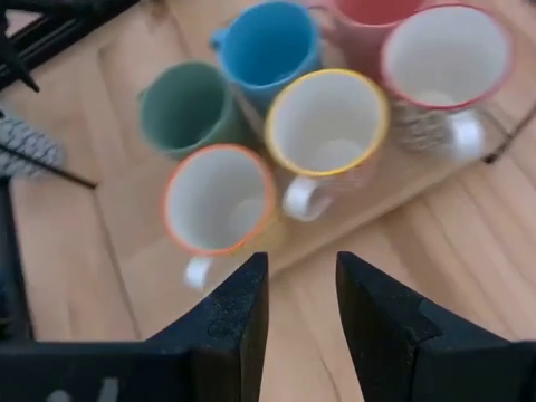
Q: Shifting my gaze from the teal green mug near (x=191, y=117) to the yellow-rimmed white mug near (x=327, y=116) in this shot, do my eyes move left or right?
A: right
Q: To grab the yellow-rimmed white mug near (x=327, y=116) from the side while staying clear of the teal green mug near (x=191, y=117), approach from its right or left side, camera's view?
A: right
